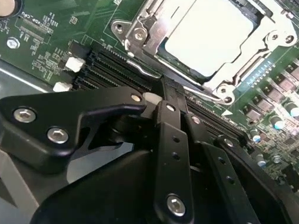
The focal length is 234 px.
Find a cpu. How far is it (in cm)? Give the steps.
Pixel: (208, 34)
Opposite edges: (187, 66), (234, 5)
Size in the image = √((234 - 187)² + (66 - 5)²) = 77 px
True size ≈ 4.5 cm
Depth = focal length × true size / size in the image = 234 × 4.5 / 77 = 13.7 cm
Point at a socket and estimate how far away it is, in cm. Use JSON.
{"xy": [139, 29], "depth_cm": 14.2}
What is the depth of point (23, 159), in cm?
7.0
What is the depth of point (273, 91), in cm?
16.6
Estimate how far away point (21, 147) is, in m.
0.068
